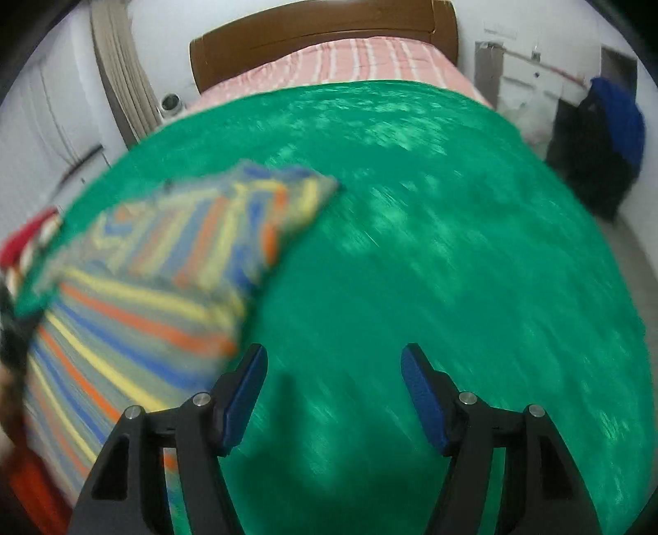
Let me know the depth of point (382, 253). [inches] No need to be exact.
7
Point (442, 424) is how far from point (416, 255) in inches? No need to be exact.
5
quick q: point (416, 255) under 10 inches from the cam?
yes
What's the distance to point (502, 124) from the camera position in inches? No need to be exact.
15
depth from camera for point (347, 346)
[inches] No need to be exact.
6
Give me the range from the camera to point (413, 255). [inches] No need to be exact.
7
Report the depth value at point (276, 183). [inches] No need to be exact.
10
